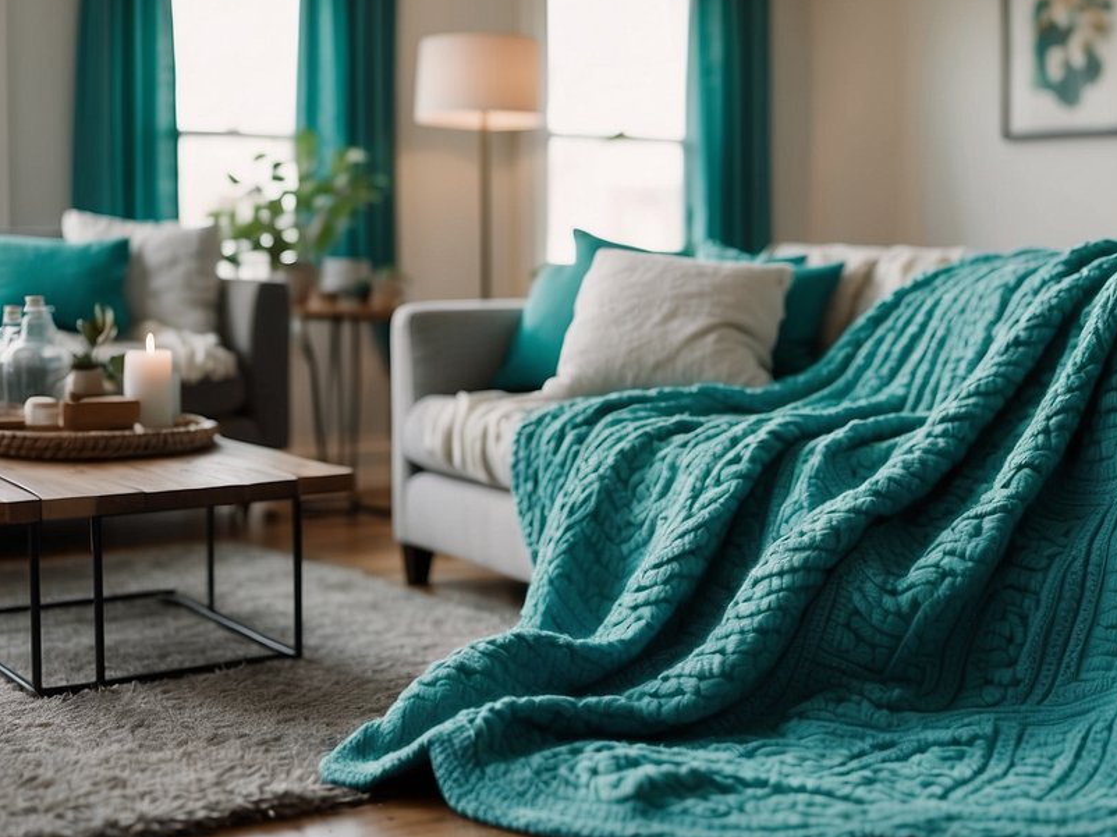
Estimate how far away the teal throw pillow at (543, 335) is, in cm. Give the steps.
Endpoints: (568, 263), (519, 392)
Real size ≈ 31.8 cm
Apparent size = √((568 − 519)² + (392 − 263)²) = 138 px
Focal length ≈ 1660 px
Depth = focal length × real size ÷ apparent size = 1660 × 31.8 ÷ 138 = 382.5 cm
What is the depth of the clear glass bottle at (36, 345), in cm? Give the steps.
Endpoints: (29, 295), (41, 396)
Real size ≈ 19.5 cm
Apparent size = √((41 − 29)² + (396 − 295)²) = 102 px
Depth = focal length × real size ÷ apparent size = 1660 × 19.5 ÷ 102 = 317.4 cm
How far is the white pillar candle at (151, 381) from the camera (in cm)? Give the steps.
Endpoints: (151, 332), (151, 429)
Real size ≈ 18.2 cm
Apparent size = 429 − 332 = 97 px
Depth = focal length × real size ÷ apparent size = 1660 × 18.2 ÷ 97 = 311.5 cm
